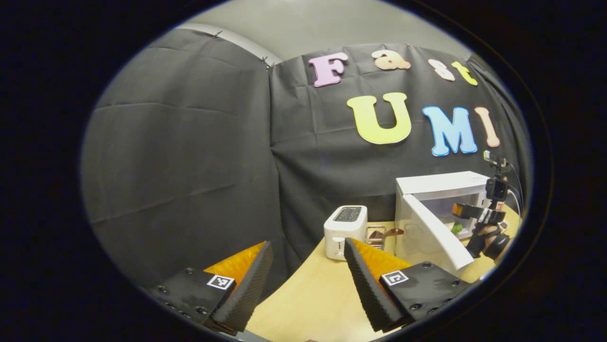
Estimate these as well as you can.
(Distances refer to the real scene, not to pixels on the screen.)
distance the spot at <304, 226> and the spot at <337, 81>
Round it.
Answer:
about 1.13 m
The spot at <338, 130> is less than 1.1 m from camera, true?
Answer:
yep
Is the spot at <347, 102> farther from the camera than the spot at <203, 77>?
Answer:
yep
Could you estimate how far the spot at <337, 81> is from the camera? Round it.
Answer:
about 0.80 m
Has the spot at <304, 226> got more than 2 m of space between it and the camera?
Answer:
nope
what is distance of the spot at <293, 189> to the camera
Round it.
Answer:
about 0.95 m
